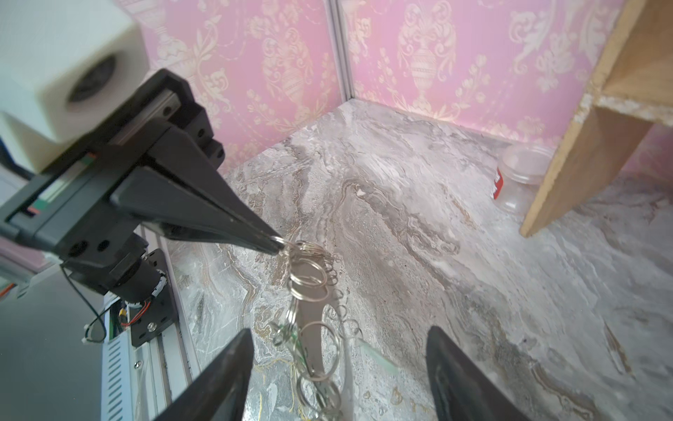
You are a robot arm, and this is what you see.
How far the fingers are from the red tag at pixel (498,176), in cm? Approximately 41.5 cm.
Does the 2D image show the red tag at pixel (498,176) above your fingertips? Yes.
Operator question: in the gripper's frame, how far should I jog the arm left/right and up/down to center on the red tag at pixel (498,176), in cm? Right by 27.3 cm, then down by 5.0 cm.
